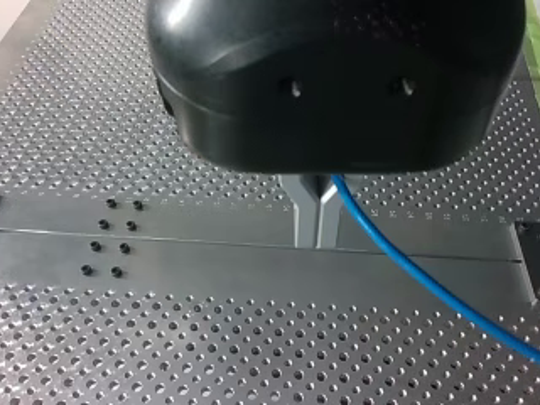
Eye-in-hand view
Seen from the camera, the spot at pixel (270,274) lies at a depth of 520 mm.
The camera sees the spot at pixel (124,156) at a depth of 633 mm.
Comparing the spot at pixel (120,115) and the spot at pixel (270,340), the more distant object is the spot at pixel (120,115).
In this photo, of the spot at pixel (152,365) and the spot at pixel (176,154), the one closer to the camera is the spot at pixel (152,365).
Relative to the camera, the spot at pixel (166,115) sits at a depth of 683 mm.
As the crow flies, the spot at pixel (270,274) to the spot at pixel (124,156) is 249 mm.
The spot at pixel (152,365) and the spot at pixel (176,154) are 272 mm apart.
